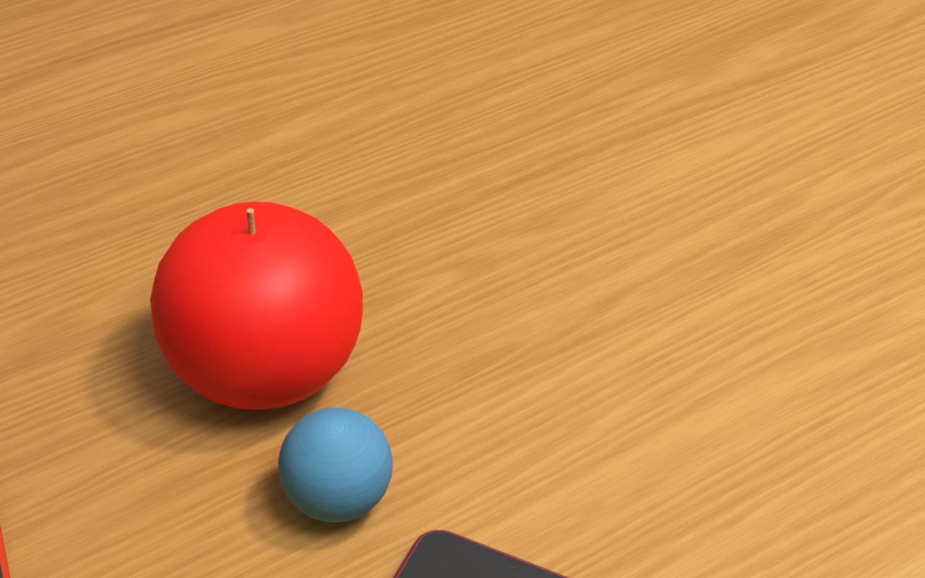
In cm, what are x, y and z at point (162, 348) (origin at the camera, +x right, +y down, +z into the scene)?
(-10.8, 2.1, 57.3)

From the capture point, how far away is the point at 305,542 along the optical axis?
55.4 centimetres

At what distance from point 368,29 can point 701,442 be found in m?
0.297

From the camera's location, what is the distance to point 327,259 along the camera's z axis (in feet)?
1.859

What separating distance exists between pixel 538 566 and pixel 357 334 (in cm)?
11.0

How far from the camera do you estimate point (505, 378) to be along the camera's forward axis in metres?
0.614

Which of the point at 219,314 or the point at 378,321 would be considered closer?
the point at 219,314

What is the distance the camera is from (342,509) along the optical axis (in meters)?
0.540

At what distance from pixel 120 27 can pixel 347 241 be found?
19.4 cm

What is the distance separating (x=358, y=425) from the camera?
1.782ft

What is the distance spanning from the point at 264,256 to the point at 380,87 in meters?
0.212

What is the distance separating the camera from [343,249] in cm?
58.2

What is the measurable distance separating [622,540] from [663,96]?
10.41 inches

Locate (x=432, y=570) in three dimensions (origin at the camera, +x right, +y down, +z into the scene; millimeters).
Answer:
(-10, 95, 537)

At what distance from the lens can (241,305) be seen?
0.549m

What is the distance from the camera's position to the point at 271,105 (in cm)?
73.5

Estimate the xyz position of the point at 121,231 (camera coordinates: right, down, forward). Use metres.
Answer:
(-0.143, -0.024, 0.669)

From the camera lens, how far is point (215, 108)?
732 millimetres

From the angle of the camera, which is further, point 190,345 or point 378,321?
point 378,321

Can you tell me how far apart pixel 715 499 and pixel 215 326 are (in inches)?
7.44

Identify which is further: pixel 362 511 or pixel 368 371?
pixel 368 371
